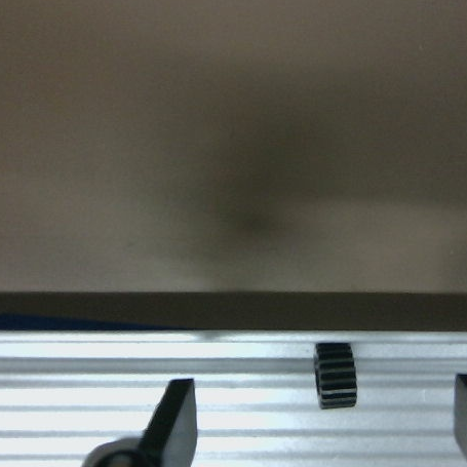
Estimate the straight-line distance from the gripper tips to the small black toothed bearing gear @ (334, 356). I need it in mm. 13
